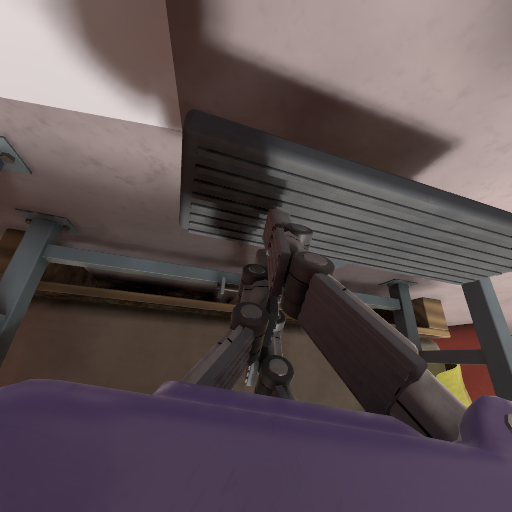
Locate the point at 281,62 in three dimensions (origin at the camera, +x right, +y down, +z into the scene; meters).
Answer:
(0.023, -0.177, 0.214)

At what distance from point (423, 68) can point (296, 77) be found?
0.373 ft

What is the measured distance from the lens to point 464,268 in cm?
22.5

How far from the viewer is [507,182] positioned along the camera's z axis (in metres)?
0.332

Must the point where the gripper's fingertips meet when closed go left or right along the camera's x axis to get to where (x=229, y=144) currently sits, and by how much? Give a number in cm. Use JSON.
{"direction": "left", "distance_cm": 1.9}

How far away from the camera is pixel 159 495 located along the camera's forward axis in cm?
2.1

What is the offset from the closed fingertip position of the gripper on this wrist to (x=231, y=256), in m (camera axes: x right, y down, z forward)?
(-0.072, -0.010, 0.476)

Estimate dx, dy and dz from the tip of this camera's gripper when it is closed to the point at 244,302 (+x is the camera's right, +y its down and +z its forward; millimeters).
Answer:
(-11, 8, -50)

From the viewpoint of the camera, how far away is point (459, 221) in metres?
0.159

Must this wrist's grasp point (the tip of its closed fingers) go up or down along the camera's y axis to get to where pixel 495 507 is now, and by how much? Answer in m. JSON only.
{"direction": "down", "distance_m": 0.016}

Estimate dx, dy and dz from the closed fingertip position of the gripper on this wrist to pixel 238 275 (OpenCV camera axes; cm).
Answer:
(-5.0, 3.7, 43.1)

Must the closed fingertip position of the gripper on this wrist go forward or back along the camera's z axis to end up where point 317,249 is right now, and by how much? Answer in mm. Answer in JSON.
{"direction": "forward", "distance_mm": 59}

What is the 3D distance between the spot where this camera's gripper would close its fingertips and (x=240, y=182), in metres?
0.056

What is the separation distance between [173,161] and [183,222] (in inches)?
7.63

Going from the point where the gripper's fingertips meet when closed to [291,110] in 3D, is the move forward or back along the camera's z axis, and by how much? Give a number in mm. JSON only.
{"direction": "forward", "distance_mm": 108}

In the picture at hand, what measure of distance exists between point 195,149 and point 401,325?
0.772 m

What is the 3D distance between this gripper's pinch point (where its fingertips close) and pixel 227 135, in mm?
79

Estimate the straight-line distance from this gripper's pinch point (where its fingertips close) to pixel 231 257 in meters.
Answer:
0.488

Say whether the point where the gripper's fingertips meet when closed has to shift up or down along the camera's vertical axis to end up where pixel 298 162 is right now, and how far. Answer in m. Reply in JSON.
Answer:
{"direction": "up", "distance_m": 0.059}

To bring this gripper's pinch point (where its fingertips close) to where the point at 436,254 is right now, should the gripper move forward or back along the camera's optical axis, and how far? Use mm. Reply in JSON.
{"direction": "forward", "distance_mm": 59}
